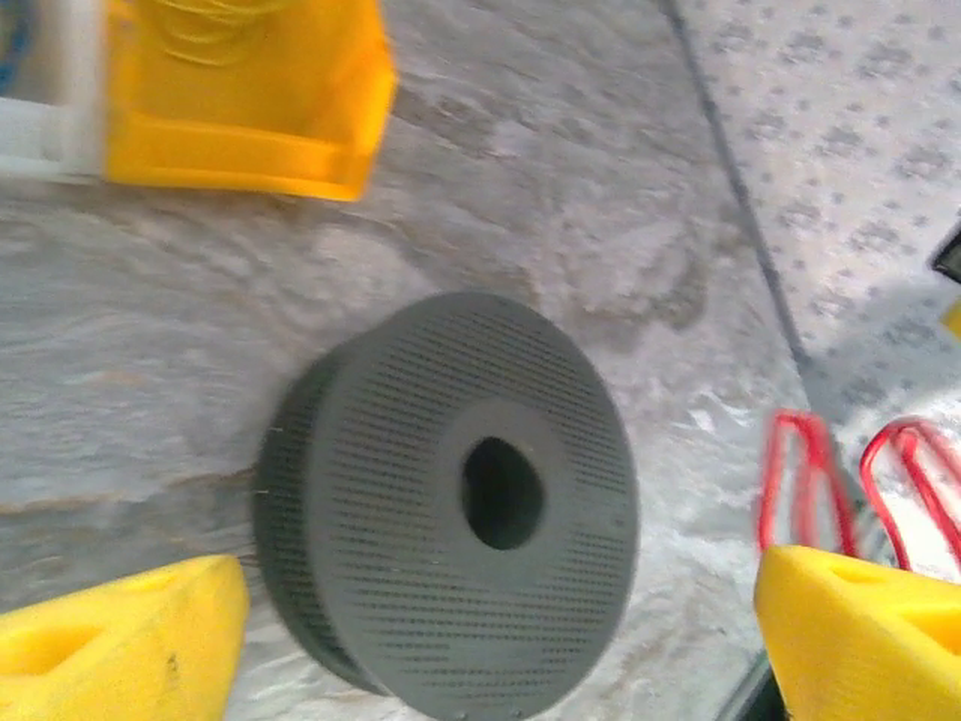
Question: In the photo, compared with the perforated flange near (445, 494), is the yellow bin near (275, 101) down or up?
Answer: Up.

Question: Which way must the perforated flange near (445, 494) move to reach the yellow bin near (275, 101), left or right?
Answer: Left.

